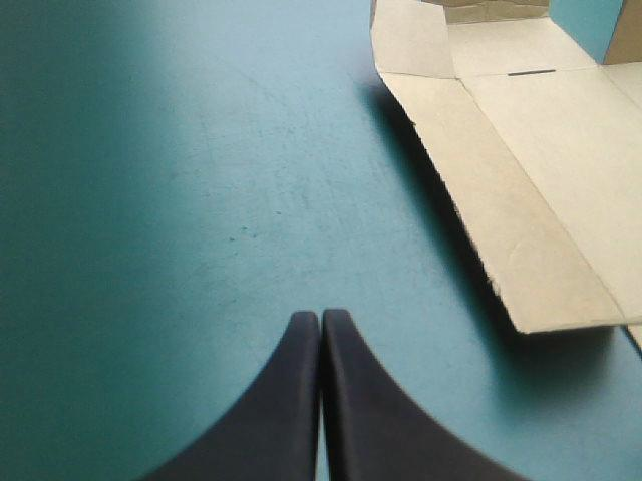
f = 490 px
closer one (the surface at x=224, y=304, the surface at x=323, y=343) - The surface at x=323, y=343.
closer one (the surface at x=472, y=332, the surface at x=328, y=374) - The surface at x=328, y=374.
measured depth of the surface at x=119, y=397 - 29.1 centimeters.
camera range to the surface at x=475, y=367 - 32.5 centimeters.
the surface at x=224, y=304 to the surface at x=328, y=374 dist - 24.8 centimeters.
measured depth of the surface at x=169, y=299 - 33.3 centimeters.
